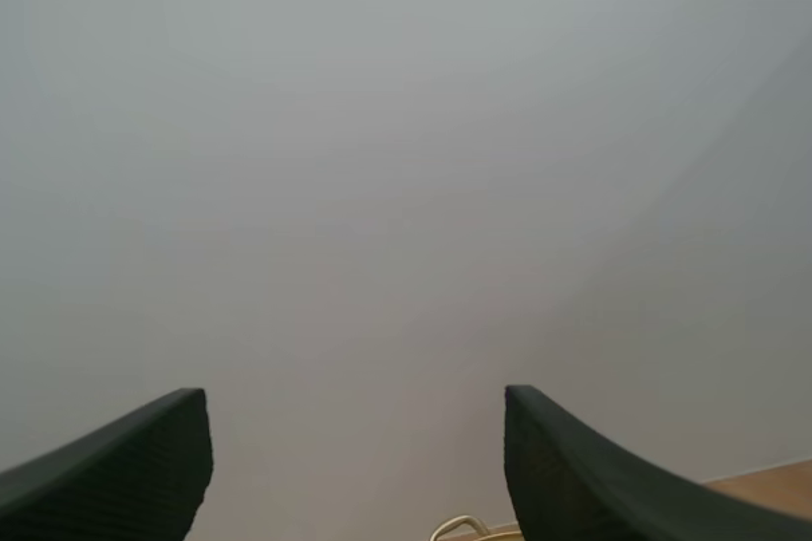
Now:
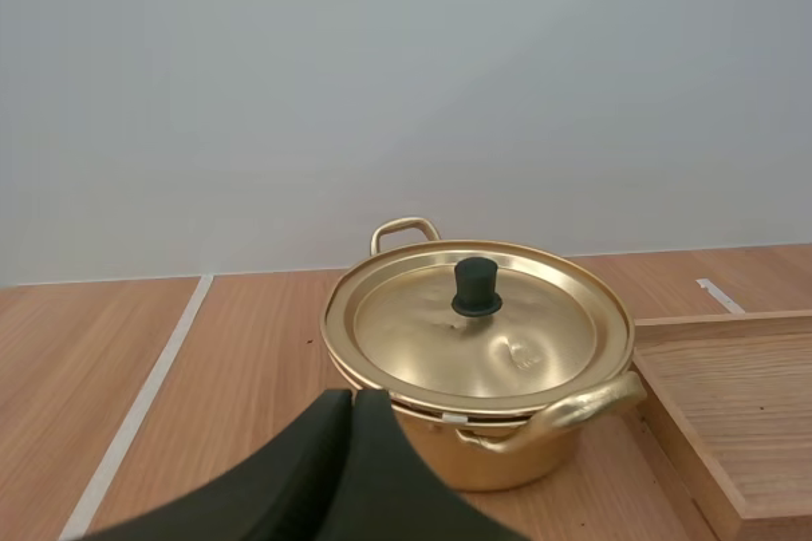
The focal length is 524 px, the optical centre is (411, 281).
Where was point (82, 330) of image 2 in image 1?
out of view
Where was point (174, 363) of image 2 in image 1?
out of view
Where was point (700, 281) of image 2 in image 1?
hidden
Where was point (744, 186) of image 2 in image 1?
[749, 416]
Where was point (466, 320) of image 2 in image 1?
out of view
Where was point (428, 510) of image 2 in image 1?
on the gripper
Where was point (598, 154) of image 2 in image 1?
[610, 413]
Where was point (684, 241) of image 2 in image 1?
[712, 472]
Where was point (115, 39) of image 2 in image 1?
[209, 393]
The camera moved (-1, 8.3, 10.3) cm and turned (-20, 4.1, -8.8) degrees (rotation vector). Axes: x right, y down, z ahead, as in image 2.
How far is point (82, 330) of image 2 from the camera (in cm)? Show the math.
Same point in image 1: out of view, so can't triangulate
Estimated depth ≈ 41.9 cm
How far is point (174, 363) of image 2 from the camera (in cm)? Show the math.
Same point in image 1: out of view, so can't triangulate
Estimated depth ≈ 37.8 cm
